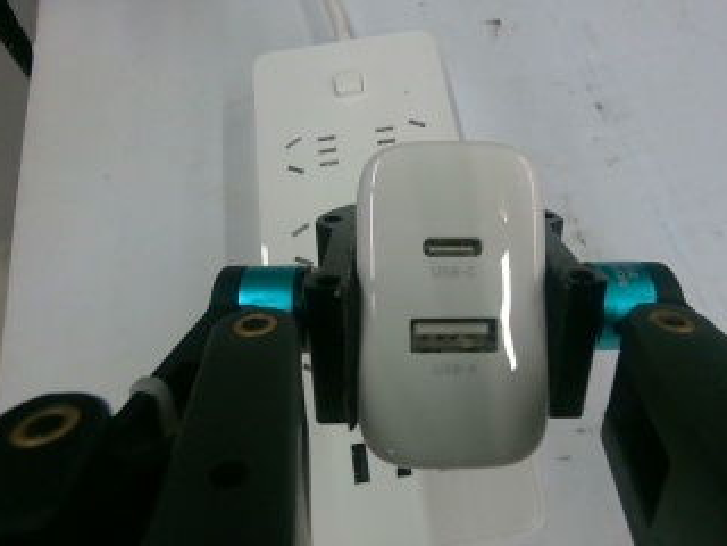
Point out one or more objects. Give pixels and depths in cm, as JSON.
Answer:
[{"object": "white charger", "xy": [450, 308], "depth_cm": 9.3}, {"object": "strip", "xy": [312, 103], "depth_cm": 21.9}]

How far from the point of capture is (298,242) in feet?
0.64

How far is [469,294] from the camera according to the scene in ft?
0.30

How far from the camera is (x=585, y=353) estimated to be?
8.8 cm

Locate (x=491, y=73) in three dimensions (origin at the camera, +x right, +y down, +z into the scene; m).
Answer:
(0.067, -0.103, 0.252)

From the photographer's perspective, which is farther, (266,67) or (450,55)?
(450,55)

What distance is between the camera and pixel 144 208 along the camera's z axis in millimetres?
244

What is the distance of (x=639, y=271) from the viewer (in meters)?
0.09

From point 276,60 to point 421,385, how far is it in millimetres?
189

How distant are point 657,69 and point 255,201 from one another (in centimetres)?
21.4

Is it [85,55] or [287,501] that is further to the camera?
[85,55]

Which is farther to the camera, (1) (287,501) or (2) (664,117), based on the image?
(2) (664,117)

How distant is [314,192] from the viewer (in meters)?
0.20

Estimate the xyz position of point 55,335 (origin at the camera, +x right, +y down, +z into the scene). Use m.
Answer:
(-0.136, 0.028, 0.225)

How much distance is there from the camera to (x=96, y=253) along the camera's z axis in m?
0.24

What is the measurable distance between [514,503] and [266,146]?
0.546 ft

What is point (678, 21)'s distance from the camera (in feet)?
0.83

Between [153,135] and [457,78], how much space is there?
16.0cm
